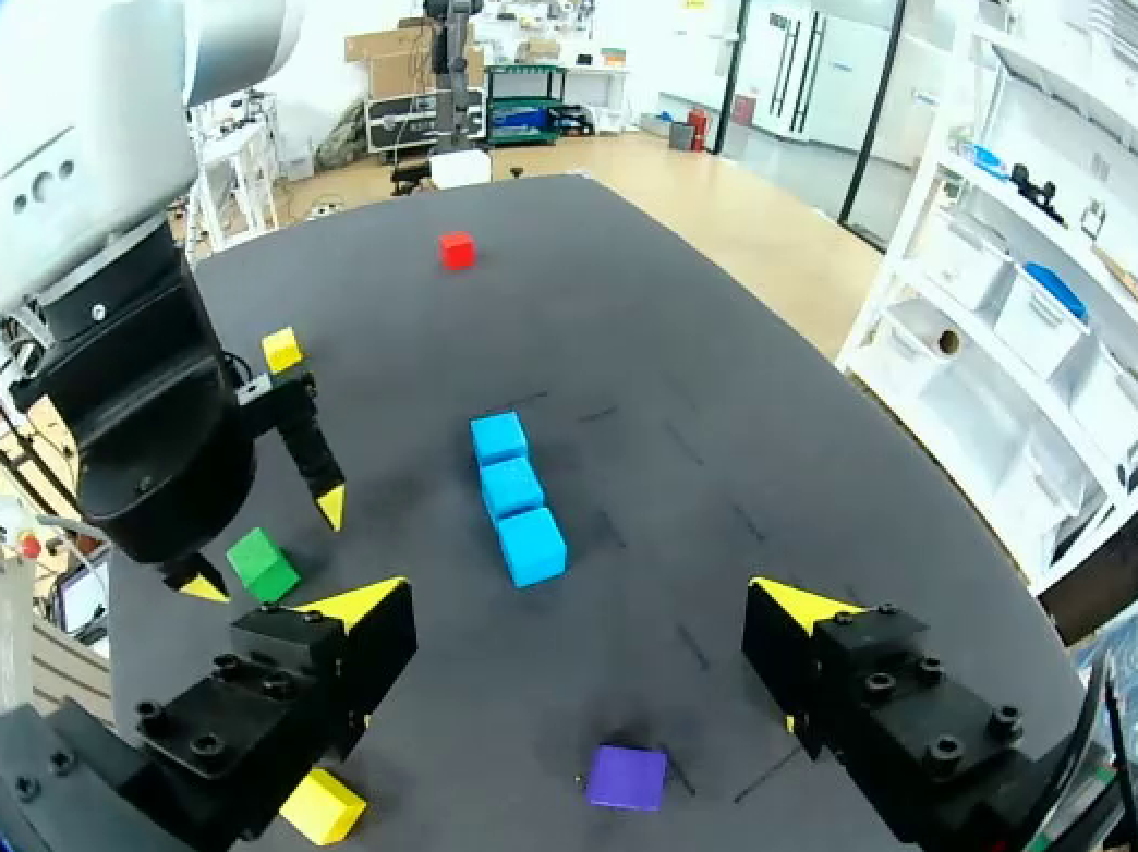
What width must the gripper clear to close on the small blue cube at column 530, row 539 (mm)? Leave out the unit.
=> 32
Quick one: depth of the small purple cube at column 628, row 776 (mm)? Leave out the unit.
=> 158
Which one is closer up, the green cube at column 264, row 571 or the yellow cube at column 280, row 347?
=> green cube
i need the depth for the small blue cube at column 530, row 539
Give it in mm. Leave out the unit.
=> 238
